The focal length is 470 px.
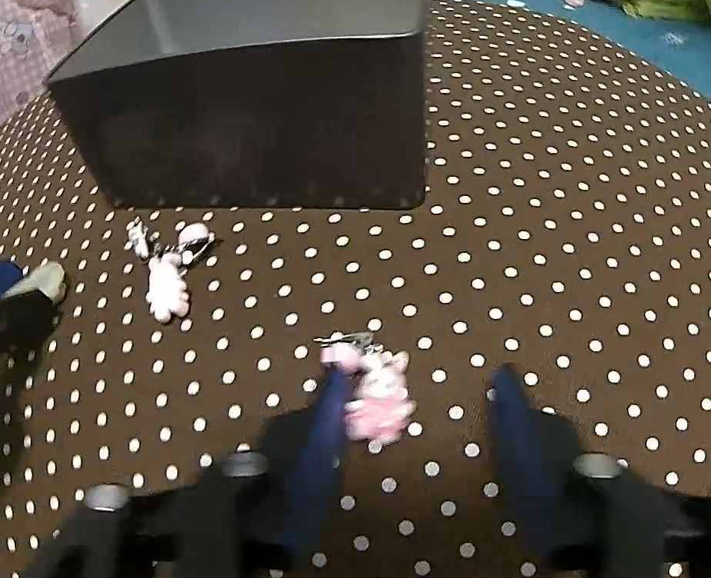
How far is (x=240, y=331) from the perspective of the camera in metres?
0.15

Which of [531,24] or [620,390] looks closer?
[620,390]

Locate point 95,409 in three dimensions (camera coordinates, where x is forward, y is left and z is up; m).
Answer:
(0.139, 0.088, -0.041)

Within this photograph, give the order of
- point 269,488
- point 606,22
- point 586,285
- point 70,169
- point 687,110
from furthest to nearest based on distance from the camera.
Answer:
1. point 606,22
2. point 70,169
3. point 687,110
4. point 586,285
5. point 269,488

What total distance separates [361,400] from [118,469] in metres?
0.08

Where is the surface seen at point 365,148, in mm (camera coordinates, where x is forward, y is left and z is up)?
(151, -3, 46)

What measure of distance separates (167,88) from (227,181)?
1.76 inches

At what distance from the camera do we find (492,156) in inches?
7.27

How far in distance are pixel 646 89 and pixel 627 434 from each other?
19.4 centimetres

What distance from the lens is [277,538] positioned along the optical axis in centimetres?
6.5

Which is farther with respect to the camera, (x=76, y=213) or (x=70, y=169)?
(x=70, y=169)

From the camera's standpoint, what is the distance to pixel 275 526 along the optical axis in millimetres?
68

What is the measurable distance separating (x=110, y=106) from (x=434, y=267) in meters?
0.13

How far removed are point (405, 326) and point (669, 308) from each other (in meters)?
0.09

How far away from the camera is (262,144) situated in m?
0.15

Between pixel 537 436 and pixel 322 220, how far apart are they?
0.12m

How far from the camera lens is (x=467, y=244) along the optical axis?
16.0 centimetres

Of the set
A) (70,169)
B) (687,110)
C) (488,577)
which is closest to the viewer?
(488,577)

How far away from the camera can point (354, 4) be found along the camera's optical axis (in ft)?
0.44

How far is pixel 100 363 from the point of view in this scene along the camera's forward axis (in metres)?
0.15

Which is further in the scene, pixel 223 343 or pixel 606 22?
pixel 606 22

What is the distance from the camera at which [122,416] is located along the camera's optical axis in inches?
5.41

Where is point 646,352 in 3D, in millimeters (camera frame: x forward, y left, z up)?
(127, -89, -21)
